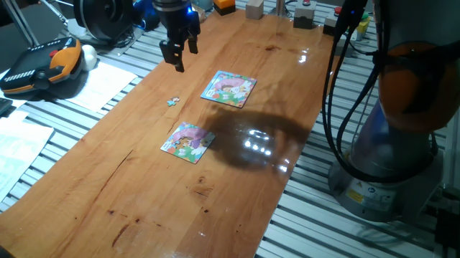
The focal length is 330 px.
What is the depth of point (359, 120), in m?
0.721
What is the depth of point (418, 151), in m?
0.645
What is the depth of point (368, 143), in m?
0.678
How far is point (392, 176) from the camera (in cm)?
66.4
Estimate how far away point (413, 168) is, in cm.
65.0
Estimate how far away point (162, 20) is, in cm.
71.5
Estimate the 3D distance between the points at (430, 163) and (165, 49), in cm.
60.3
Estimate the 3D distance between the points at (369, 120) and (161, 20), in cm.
49.2
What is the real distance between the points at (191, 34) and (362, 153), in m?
0.470
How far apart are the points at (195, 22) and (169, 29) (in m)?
0.103
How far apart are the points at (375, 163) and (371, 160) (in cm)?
1.0
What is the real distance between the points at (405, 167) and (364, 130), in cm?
10.6
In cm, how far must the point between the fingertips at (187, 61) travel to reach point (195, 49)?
3.8
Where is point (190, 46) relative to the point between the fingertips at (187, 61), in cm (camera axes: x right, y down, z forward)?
0.9, -4.0, 0.5
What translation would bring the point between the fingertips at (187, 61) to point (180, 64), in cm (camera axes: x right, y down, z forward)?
-1.0, 1.8, -4.4
